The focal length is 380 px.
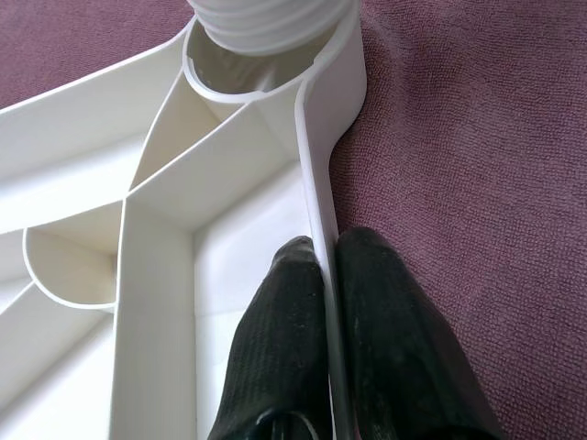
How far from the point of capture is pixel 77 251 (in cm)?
14.4

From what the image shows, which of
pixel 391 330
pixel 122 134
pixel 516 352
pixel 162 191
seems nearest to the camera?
pixel 391 330

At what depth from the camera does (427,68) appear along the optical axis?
133mm

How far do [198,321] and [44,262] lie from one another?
0.060 meters

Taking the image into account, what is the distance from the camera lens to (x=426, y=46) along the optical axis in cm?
13.6

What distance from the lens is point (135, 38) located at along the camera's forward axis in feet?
0.750

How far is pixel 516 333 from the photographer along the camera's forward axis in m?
0.097

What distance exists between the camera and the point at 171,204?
0.437 ft

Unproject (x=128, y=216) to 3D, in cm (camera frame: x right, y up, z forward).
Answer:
(-5.6, 0.1, 12.4)

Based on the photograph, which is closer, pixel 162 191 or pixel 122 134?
pixel 162 191

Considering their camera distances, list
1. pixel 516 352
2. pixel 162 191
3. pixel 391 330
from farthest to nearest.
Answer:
1. pixel 162 191
2. pixel 516 352
3. pixel 391 330

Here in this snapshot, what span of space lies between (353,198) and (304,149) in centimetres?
3.7

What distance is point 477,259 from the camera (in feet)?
0.352

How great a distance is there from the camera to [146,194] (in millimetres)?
126

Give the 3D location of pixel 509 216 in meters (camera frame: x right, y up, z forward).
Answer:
(0.062, 0.001, 0.108)

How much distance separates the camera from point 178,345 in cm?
12.6

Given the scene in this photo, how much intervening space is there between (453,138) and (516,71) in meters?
0.031

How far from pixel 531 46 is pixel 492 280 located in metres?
0.081

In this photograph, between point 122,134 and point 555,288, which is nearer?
point 555,288

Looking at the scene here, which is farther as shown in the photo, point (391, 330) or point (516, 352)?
point (516, 352)

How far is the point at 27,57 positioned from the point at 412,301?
0.325 m

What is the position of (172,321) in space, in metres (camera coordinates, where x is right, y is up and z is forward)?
(-0.042, -0.035, 0.127)

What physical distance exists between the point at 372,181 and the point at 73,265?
115 millimetres
